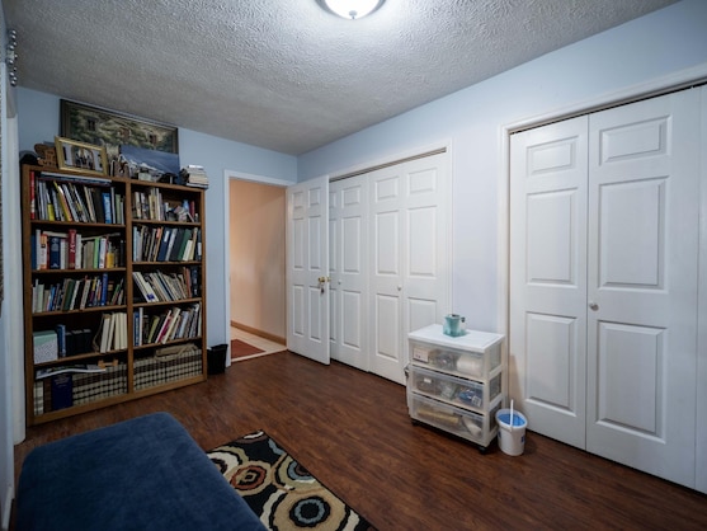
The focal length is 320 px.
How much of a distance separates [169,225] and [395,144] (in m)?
2.22

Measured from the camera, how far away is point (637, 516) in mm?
1457

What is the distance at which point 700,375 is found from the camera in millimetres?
1586

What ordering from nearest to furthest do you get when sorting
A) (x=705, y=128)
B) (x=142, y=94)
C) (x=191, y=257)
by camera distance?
(x=705, y=128) → (x=142, y=94) → (x=191, y=257)

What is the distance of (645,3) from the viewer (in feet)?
5.27

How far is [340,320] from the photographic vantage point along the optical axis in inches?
142

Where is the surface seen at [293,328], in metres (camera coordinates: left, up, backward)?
(0.73, -0.78, -3.98)

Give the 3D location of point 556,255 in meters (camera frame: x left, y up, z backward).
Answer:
(-1.31, 0.06, -2.05)

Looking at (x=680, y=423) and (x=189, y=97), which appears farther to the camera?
(x=189, y=97)

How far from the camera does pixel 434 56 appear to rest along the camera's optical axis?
6.75 ft

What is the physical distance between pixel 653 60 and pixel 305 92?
7.06 ft

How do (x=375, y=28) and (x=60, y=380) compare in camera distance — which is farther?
(x=60, y=380)

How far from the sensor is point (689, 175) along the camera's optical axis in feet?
5.27

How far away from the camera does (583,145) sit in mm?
1934

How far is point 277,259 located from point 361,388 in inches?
87.0

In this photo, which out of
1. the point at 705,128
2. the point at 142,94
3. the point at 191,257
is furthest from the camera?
the point at 191,257

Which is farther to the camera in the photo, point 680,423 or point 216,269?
point 216,269

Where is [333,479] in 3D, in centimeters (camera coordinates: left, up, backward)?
(11, -115, -173)

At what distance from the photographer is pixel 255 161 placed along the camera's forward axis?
12.3ft

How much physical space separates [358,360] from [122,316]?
2152 millimetres

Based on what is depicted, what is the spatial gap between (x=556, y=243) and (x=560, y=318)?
0.48 metres

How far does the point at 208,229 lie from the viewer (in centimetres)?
340

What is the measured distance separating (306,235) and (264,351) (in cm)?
155
